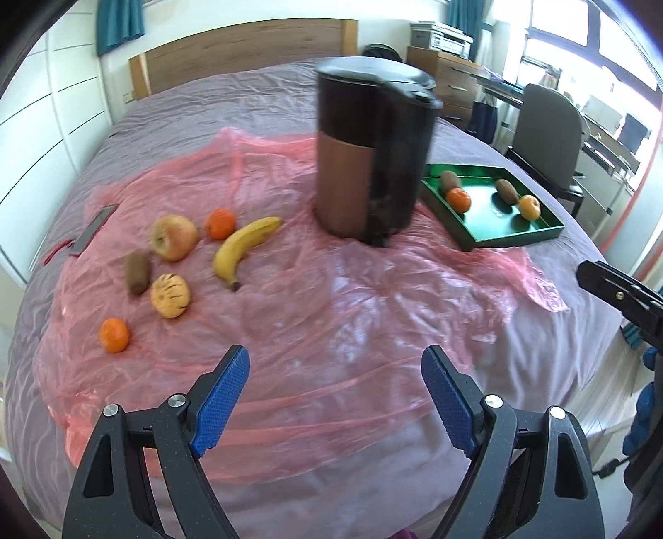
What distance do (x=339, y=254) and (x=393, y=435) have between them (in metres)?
0.213

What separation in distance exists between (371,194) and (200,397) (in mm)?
276

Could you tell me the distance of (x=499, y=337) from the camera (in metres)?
0.246

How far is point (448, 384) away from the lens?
8.4cm

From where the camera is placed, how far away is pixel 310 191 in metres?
0.404

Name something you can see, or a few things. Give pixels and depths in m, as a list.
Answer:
- dark cylindrical appliance (369, 154): 0.244 m
- kiwi (138, 274): 0.284 m
- apple (173, 237): 0.301 m
- crumpled pink plastic sheet (332, 299): 0.278 m
- banana (245, 249): 0.327 m
- striped yellow fruit (170, 295): 0.256 m

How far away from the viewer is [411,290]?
11.29 inches

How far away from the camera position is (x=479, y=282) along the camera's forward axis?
286mm

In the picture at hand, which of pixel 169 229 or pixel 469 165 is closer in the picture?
pixel 169 229

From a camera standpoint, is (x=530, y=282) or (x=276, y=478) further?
(x=530, y=282)

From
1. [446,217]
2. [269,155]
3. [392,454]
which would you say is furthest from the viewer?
[269,155]

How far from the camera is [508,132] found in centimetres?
138.1

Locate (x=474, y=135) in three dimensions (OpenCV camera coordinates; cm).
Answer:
(103.4, -105.6, 142.8)

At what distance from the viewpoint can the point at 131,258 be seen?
11.58 inches

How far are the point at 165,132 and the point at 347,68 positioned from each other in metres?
0.851

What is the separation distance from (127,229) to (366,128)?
42.9cm

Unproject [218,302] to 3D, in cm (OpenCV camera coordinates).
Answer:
(-13.6, 2.7, 28.3)

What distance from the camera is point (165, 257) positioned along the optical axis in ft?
1.014
